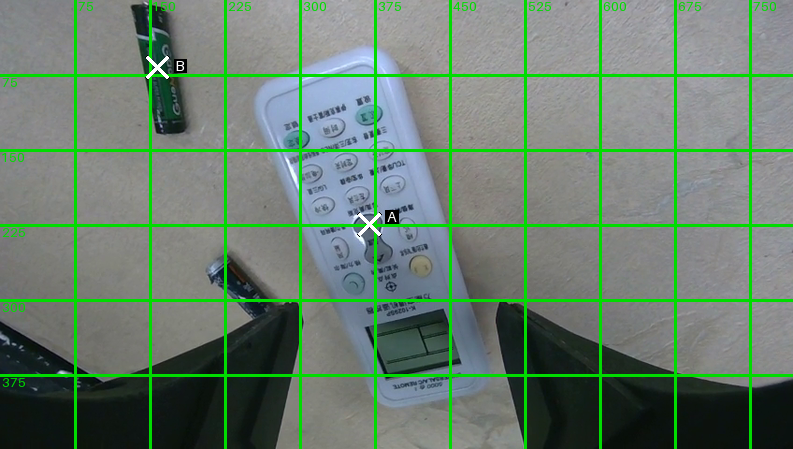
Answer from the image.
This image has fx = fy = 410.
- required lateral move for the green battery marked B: Left.
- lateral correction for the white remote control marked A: Left: 1.0 cm.
